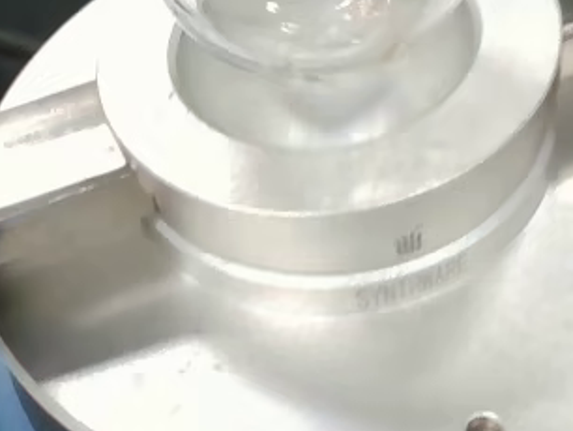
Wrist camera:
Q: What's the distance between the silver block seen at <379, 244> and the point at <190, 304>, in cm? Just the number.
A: 3.5
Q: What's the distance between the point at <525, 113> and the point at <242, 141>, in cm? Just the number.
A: 4.4
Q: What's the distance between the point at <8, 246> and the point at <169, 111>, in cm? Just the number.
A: 3.5
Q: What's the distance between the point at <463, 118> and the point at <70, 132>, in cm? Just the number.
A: 6.5
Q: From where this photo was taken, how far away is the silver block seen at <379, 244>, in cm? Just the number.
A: 18.0
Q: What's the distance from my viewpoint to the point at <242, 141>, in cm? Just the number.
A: 18.2
